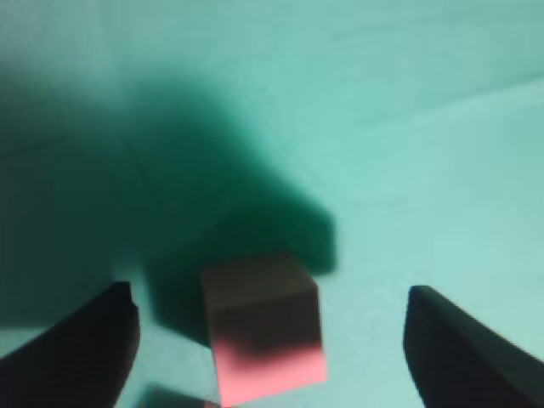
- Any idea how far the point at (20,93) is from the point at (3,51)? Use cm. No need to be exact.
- Close to 1 cm.
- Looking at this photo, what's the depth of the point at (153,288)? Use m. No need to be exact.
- 0.13 m, roughly.
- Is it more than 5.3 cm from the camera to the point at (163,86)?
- yes
